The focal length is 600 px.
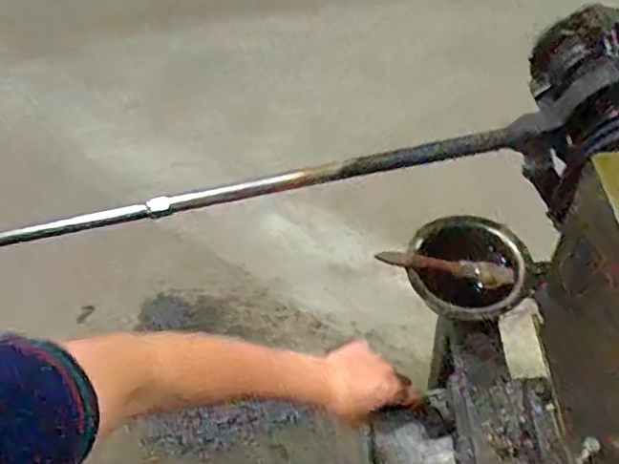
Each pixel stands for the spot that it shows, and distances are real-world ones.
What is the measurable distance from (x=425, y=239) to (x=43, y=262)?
414 millimetres

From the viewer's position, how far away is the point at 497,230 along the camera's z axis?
666mm

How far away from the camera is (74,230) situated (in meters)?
0.59

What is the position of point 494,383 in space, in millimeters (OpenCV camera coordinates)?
(203, 166, 658)

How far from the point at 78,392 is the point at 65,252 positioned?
303 mm

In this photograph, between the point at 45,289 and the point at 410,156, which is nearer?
the point at 410,156

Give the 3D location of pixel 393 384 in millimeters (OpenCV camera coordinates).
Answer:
(84, 153, 602)

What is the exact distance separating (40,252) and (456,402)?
1.561 feet

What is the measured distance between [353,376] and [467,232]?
0.21m

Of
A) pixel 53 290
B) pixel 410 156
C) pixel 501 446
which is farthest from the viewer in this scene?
pixel 53 290

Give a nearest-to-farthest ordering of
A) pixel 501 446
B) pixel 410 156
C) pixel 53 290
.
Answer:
pixel 410 156
pixel 501 446
pixel 53 290

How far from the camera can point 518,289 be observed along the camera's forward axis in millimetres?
644

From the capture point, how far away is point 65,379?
0.34m

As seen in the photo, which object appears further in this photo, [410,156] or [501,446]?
[501,446]

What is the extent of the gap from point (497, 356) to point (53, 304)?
0.50 metres

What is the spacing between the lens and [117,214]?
1.891 ft

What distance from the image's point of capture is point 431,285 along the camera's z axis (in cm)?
66.7

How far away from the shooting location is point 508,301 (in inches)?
25.45

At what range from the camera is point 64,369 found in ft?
1.11

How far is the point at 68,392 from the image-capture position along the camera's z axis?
0.34 meters

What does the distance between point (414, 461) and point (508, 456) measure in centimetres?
10.0

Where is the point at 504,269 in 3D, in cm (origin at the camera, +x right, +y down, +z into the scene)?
(21.6, 4.2, 66.2)
